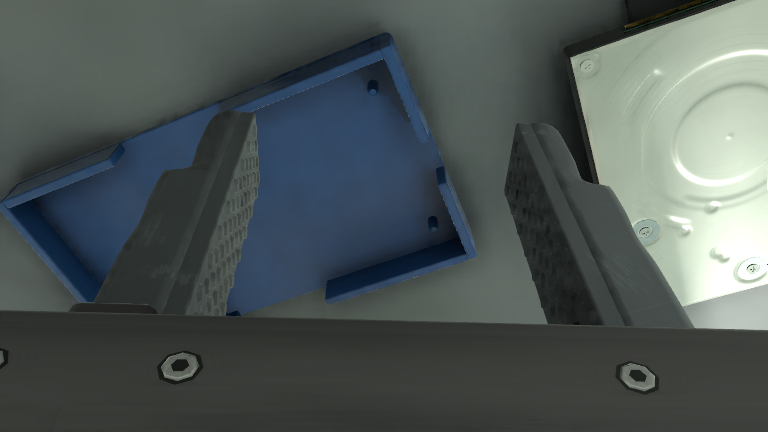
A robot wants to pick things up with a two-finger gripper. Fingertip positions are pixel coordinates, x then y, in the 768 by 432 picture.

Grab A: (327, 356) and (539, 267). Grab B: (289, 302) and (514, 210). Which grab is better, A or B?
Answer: B

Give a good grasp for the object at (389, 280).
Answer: [[346, 209], [486, 300]]

